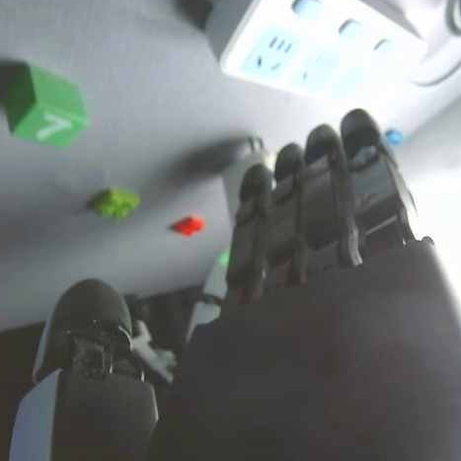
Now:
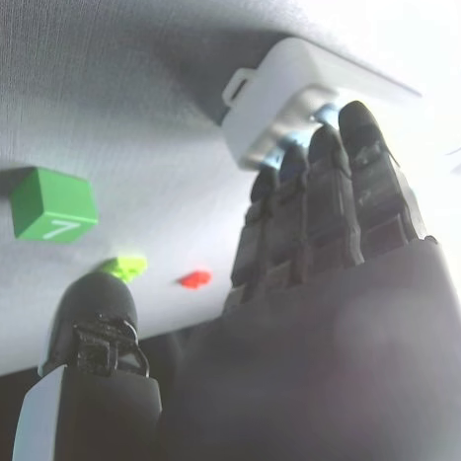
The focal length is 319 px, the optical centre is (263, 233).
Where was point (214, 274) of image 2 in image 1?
[207, 222]
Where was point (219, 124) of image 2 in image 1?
[203, 28]
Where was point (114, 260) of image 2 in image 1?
[107, 191]
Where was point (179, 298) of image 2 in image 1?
[174, 248]
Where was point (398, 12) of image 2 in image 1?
out of view
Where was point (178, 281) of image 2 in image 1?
[172, 227]
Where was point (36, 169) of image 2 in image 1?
[27, 65]
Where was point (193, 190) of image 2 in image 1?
[181, 109]
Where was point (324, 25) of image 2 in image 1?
out of view
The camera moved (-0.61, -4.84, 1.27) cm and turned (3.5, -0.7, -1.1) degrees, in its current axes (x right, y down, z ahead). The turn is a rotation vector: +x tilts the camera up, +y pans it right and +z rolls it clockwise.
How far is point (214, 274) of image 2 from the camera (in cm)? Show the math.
In image 1: (207, 222)
Lens distortion: small
With the camera's turn undone = (207, 222) rotated by (-3.5, 0.7, 1.1) degrees = (211, 240)
Parallax in y = 240 - 274 = -34 px
Pixels from centre = 240 - 233 = 7 px
Depth = (focal length × move down - pixels from centre × move ahead) / parallax = (319 × (-4.84) - 7 × 1.27) / (-34) = (-1543.96 - 8.89) / (-34) = -1552.85 / (-34) = 45.7 cm
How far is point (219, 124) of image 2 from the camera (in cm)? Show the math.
In image 1: (203, 28)
Lens distortion: small
With the camera's turn undone = (203, 28) rotated by (-3.5, 0.7, 1.1) degrees = (213, 54)
Parallax in y = 54 - 124 = -70 px
Pixels from centre = 54 - 233 = -179 px
Depth = (focal length × move down - pixels from centre × move ahead) / parallax = (319 × (-4.84) - (-179) × 1.27) / (-70) = (-1543.96 - (-227.33)) / (-70) = -1316.63 / (-70) = 18.8 cm
